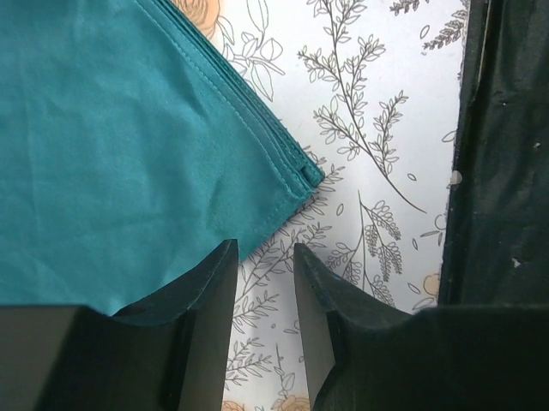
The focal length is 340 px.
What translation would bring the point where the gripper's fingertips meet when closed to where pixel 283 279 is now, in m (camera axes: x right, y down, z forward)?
(0.009, 0.017, 0.018)

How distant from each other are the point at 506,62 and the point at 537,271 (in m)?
0.09

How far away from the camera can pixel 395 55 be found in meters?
0.14

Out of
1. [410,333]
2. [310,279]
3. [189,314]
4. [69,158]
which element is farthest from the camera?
[69,158]

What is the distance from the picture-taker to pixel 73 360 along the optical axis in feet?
0.10

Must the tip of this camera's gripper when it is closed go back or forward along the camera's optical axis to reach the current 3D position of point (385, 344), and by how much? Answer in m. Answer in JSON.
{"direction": "back", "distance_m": 0.108}

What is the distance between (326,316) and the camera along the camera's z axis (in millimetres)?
70

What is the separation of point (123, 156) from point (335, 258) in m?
0.12

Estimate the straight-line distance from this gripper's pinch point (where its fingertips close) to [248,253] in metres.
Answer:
0.02

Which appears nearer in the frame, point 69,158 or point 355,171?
point 355,171

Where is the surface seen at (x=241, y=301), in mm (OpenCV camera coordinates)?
(-14, 49, 176)

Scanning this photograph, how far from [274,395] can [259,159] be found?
129 millimetres

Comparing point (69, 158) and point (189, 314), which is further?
point (69, 158)

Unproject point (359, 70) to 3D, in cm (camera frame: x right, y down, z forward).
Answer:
(3.9, -5.8, 14.1)

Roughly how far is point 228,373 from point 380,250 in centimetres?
10.9

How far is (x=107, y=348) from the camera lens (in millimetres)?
35

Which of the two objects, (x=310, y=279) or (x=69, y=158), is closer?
(x=310, y=279)

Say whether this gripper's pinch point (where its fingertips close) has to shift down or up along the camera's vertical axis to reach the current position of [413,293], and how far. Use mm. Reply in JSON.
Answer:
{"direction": "down", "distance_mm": 21}

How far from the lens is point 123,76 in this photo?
163 mm

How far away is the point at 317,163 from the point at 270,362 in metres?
0.11

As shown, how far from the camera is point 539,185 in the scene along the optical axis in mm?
135

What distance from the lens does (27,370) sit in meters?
0.03

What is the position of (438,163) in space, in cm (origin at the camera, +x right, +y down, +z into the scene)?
(7.2, -1.9, 14.1)

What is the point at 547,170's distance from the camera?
0.13m

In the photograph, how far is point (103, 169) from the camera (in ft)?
0.58

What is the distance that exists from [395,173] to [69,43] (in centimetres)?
16.9

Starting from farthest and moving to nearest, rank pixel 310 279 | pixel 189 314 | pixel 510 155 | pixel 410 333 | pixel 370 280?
pixel 370 280 > pixel 510 155 > pixel 310 279 > pixel 189 314 > pixel 410 333
